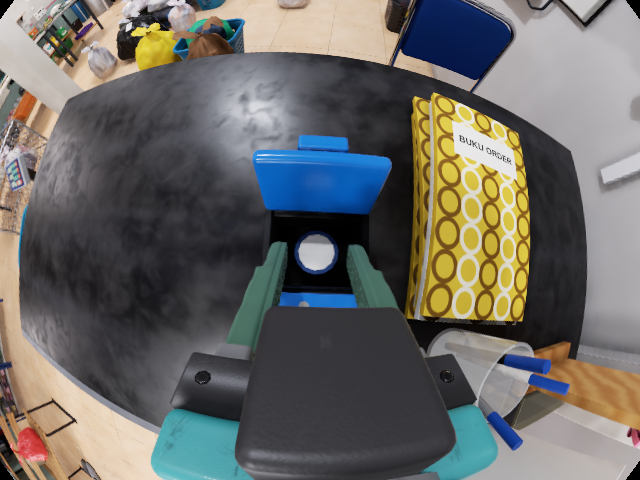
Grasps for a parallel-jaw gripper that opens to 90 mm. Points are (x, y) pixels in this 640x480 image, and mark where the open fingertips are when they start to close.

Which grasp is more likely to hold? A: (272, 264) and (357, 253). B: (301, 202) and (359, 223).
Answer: A

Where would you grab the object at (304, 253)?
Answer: [[285, 244], [344, 265]]

